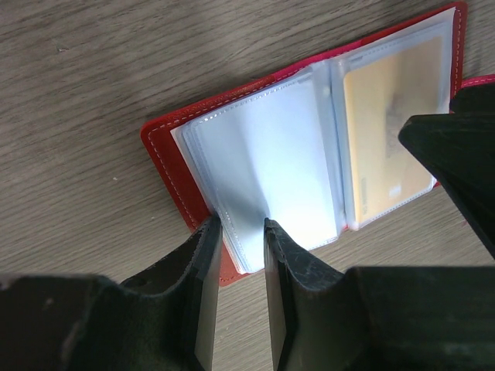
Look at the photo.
Suppose two grippers wait at opposite side edges of the image. Which one, right or left, has the longer reach to the red cover at column 157, row 138?
right
Is the red cover at column 157, row 138 most distant from the right or left edge of the photo?
right
